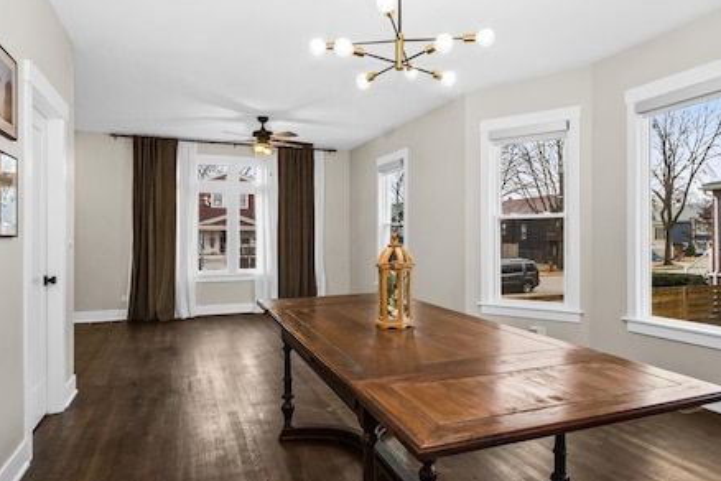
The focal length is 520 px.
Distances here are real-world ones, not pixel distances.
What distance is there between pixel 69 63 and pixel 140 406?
2433 millimetres

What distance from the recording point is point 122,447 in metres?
2.96

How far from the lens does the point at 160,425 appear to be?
129 inches

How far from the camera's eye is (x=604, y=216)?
3915 millimetres

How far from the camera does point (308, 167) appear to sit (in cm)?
785

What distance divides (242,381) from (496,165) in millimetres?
2906

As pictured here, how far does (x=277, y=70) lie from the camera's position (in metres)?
4.36

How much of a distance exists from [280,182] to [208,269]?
5.34 ft

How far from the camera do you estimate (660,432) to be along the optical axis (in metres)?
2.89

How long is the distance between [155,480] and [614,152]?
3653 millimetres

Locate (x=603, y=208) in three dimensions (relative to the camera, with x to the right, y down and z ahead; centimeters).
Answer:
(192, -25, 393)

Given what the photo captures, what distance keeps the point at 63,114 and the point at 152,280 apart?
3.89 meters

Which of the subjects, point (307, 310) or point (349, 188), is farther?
point (349, 188)

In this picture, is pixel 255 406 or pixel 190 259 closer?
pixel 255 406

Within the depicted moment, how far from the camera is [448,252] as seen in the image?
17.1 feet

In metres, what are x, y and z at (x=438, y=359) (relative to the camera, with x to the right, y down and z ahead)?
(0.27, 0.41, 1.75)

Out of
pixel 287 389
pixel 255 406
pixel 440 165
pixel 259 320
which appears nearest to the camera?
pixel 287 389

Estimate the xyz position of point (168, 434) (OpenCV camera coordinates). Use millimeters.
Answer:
(-1105, 1127, 3135)

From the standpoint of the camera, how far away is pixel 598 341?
13.1ft

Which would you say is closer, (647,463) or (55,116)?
(647,463)

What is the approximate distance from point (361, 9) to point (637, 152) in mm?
2210

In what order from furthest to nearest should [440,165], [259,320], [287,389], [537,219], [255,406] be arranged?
[259,320] > [440,165] > [537,219] > [255,406] > [287,389]

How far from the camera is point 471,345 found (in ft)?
6.38
